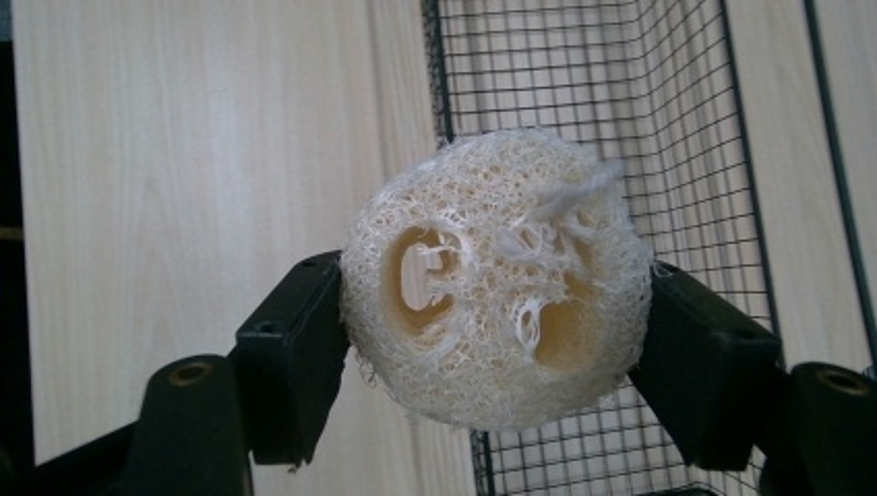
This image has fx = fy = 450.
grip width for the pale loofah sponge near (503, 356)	54 mm
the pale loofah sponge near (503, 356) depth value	76 mm
